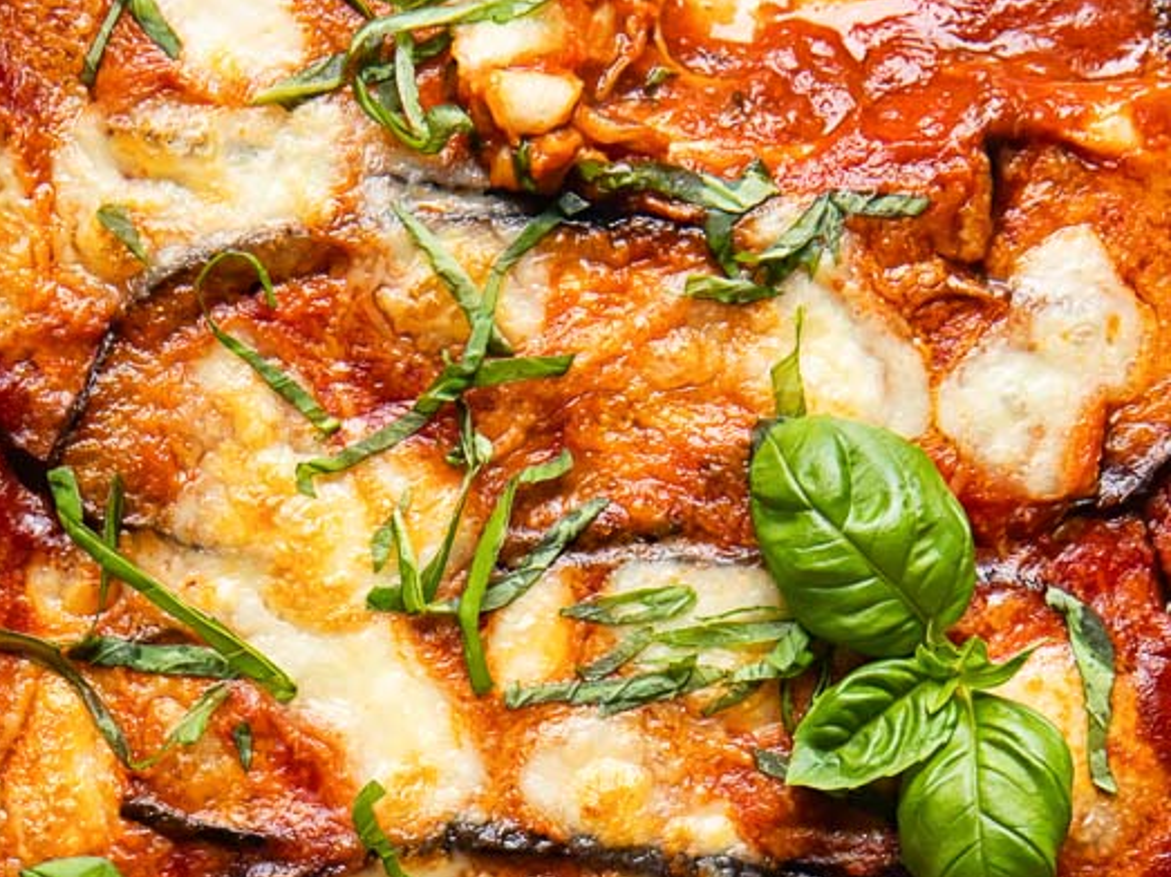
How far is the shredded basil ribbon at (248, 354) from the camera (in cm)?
95.4
